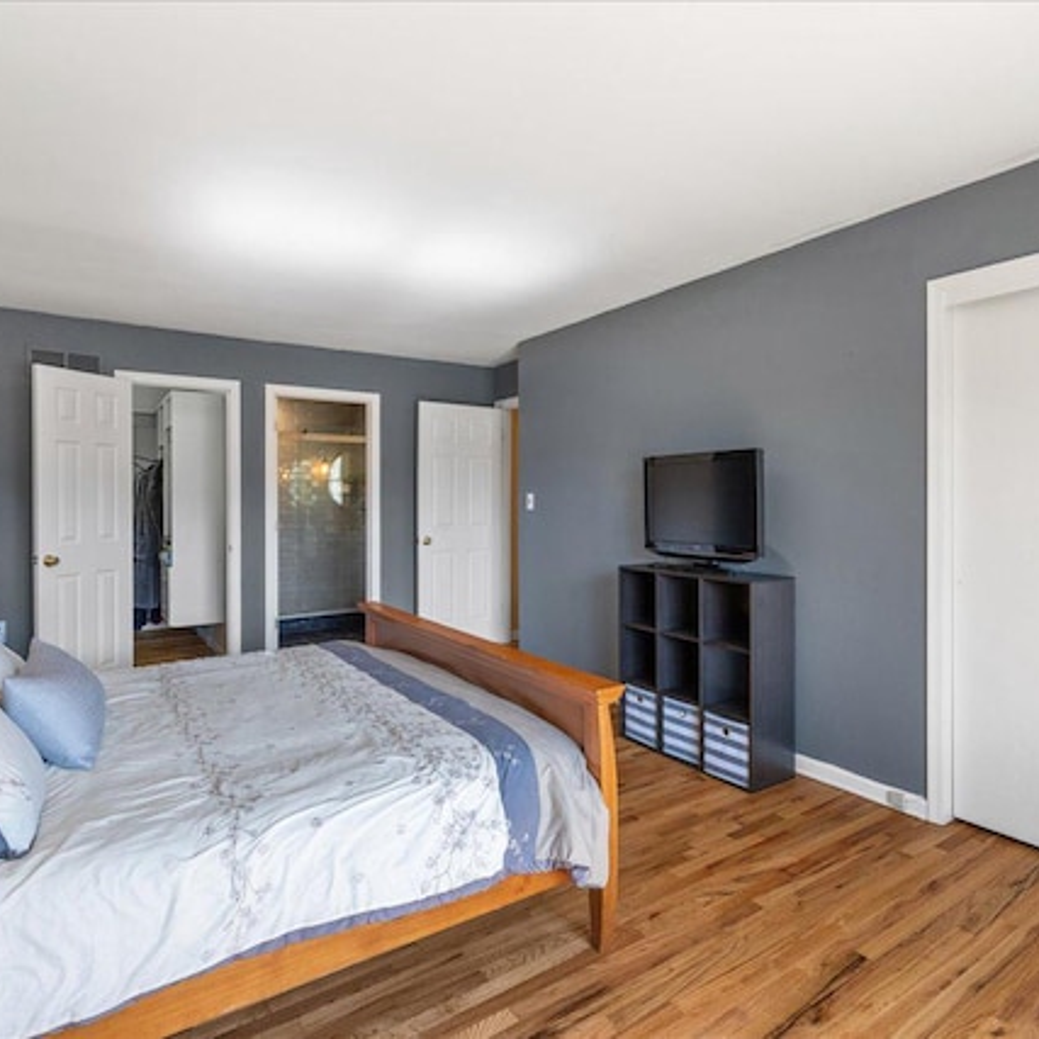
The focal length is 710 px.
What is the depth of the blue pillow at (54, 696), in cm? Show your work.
Edge pixels: (54, 644), (54, 766)
Physical size ≈ 30.2 cm
Size in the image = 766 − 644 = 122 px
Depth = focal length × physical size ÷ size in the image = 710 × 30.2 ÷ 122 = 175.8 cm
